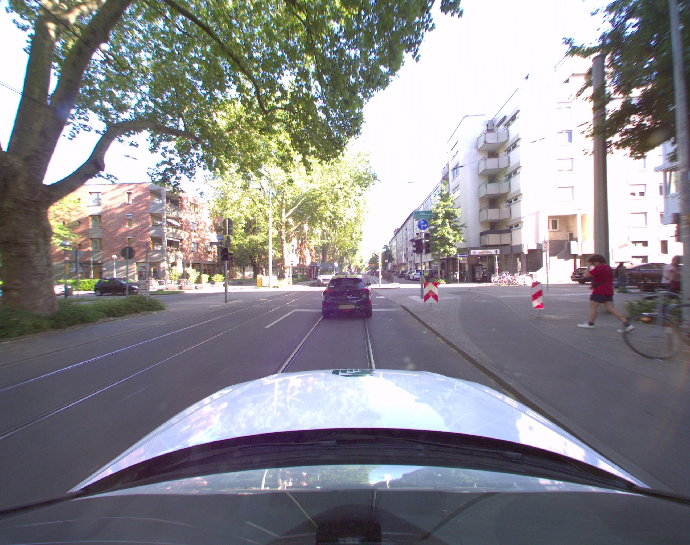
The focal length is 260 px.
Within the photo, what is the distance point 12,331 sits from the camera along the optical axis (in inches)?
254

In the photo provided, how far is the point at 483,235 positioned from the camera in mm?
28554

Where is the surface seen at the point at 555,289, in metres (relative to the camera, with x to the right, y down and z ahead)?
(12.81, 1.15, 16.05)

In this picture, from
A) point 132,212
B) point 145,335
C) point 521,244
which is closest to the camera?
point 145,335

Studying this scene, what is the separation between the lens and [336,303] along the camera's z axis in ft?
27.2

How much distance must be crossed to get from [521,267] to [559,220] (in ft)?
19.9

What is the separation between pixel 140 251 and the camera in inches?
1326

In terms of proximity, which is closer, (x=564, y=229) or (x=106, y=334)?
(x=106, y=334)

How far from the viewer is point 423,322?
24.2ft

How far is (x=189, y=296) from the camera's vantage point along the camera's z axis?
19.7 meters

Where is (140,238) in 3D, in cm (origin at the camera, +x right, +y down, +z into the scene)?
(-2730, -424, 3366)

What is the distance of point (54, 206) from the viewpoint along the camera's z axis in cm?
747

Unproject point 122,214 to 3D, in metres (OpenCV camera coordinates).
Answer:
(-29.79, -7.27, 33.75)

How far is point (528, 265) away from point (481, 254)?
480 centimetres

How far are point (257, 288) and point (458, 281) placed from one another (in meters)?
22.1

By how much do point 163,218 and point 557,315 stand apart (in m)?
40.8

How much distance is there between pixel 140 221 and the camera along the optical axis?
110 ft

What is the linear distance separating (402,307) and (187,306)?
10676 mm

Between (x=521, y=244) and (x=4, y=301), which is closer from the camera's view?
(x=4, y=301)

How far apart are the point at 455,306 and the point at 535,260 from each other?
74.1ft

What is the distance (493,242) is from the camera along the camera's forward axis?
2736 cm

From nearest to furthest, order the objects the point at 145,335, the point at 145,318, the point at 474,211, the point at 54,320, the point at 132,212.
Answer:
the point at 145,335 < the point at 54,320 < the point at 145,318 < the point at 474,211 < the point at 132,212

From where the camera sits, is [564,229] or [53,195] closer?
[53,195]
